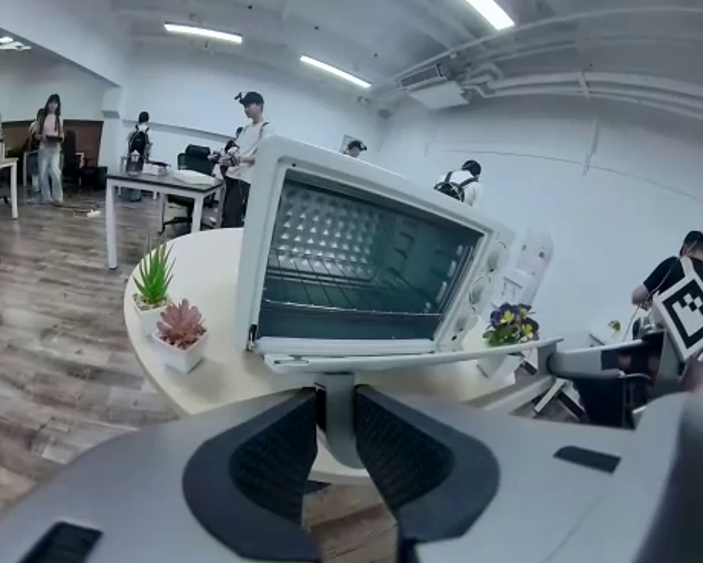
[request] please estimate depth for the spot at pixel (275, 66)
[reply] Close to 327 cm.
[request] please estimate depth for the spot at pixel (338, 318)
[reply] Close to 33 cm.
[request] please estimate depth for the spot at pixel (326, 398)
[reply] Close to 11 cm.
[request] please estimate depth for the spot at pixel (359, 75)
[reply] Close to 329 cm.
